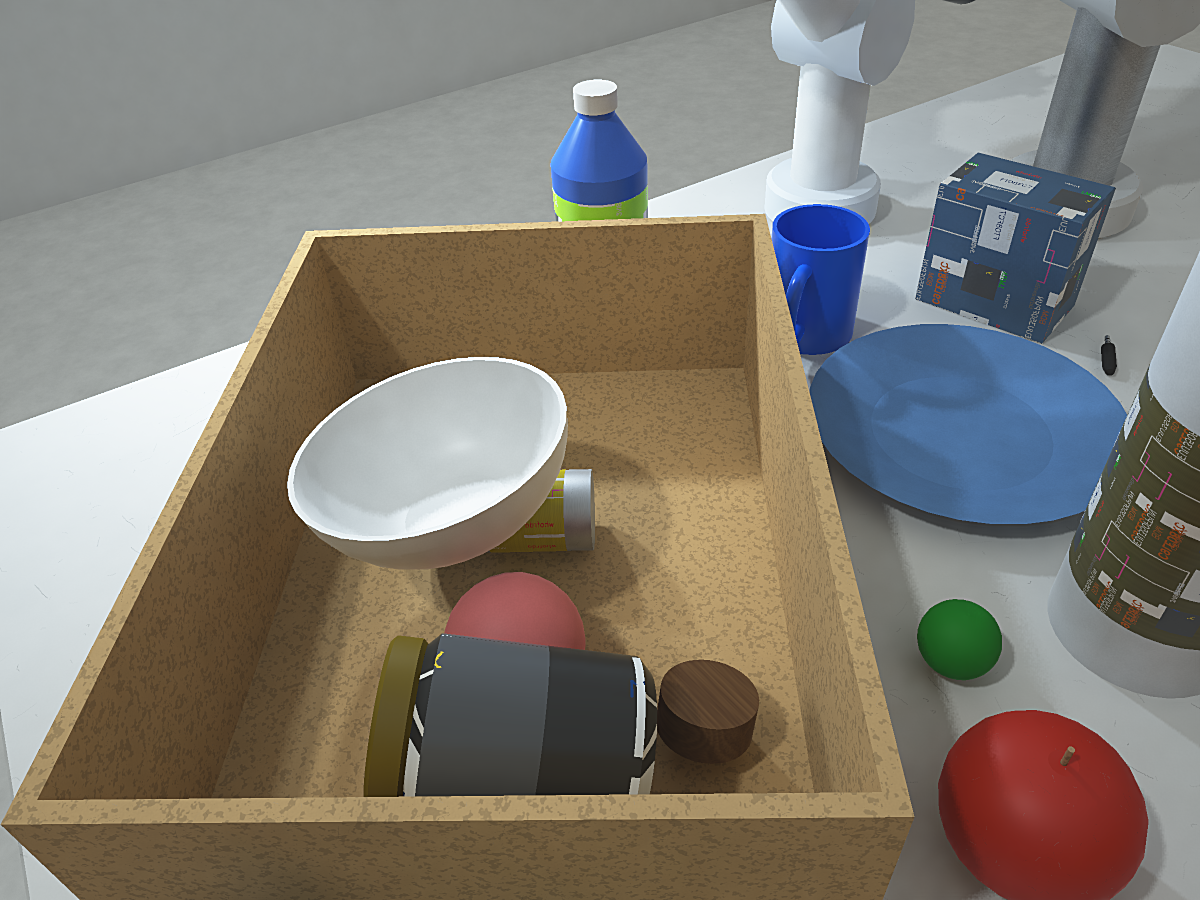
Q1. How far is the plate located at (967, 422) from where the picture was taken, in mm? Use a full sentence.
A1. The z-distance from the camera to the plate located at (967, 422) is 602 millimeters.

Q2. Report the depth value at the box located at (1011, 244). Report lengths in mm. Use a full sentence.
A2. Along the camera's viewing axis, the box located at (1011, 244) is 641 millimeters out.

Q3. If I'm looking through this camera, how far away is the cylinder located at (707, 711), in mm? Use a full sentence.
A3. The cylinder located at (707, 711) appears at a camera distance of 411 millimeters.

